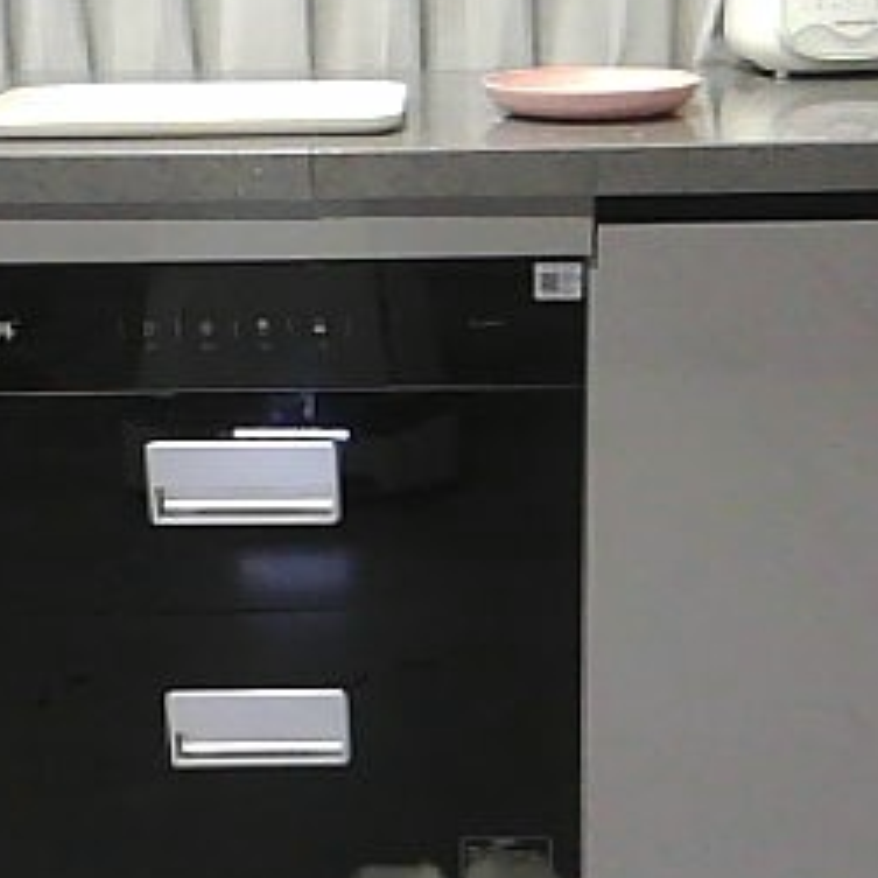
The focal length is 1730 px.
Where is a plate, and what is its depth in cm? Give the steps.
Position in the image: (547, 92)
Opposite edges: (487, 94), (690, 94)
Span in pixels = 690 − 487 = 203 px
Actual span ≈ 17.4 cm
Distance from the camera = focal length × actual span ÷ span in pixels = 1730 × 17.4 ÷ 203 = 148.3 cm
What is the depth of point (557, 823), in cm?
160.8
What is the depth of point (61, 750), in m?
1.581
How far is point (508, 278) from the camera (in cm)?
141.5
